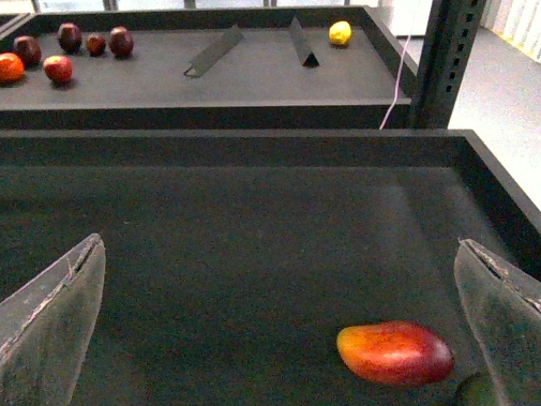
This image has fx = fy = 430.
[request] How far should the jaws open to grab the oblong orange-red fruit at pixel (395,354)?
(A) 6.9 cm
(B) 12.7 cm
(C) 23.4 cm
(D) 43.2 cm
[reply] A
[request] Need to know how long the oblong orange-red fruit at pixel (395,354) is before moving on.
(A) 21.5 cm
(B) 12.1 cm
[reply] B
